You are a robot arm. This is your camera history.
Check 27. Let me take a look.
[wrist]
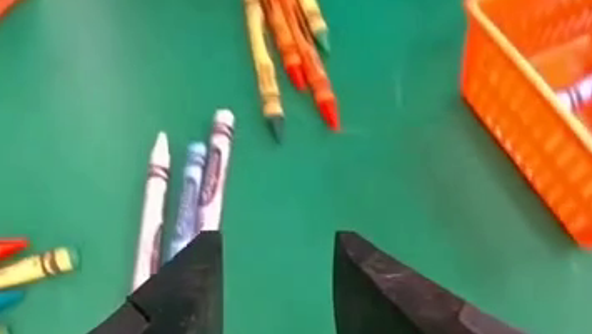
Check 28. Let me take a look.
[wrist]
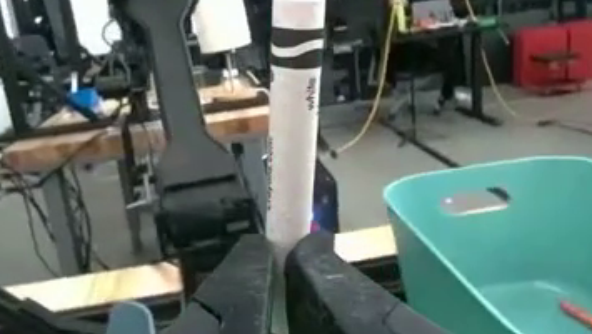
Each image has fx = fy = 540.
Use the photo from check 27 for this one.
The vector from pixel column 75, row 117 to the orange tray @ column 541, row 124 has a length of 19.9 centimeters.
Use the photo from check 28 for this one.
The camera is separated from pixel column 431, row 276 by 37.1 centimeters.
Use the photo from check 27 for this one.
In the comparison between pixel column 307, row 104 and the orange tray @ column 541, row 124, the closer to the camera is the orange tray @ column 541, row 124.
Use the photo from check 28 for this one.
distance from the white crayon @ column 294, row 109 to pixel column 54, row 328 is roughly 43.3 centimeters
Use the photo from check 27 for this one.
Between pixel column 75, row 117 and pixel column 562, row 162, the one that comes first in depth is pixel column 562, row 162.
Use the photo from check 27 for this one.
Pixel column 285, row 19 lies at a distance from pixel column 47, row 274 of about 16.4 centimeters.
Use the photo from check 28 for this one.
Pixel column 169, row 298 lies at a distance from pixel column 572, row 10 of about 509.8 centimeters.
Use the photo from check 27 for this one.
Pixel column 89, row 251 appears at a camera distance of 21.8 centimeters.
